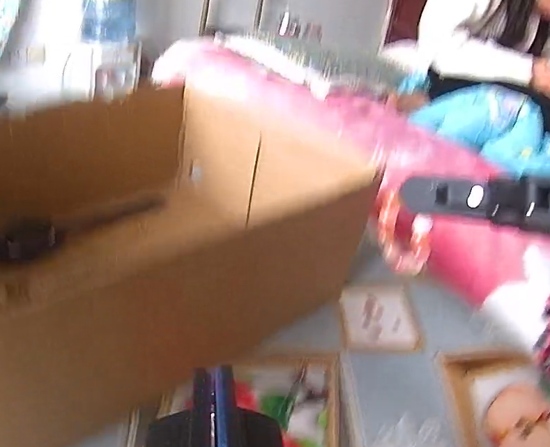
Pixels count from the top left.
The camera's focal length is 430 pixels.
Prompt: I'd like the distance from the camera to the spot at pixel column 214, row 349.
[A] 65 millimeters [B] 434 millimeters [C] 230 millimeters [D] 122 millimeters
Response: C

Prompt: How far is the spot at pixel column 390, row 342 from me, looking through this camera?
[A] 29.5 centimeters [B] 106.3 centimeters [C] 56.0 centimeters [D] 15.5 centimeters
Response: A

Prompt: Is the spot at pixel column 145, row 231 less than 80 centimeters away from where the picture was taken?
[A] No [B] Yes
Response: B

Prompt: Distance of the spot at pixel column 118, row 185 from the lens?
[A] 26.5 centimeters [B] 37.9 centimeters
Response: B

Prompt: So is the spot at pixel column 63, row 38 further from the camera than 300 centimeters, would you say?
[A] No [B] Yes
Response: A

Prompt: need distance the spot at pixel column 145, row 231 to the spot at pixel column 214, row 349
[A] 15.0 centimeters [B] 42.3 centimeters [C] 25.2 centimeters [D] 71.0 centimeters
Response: A

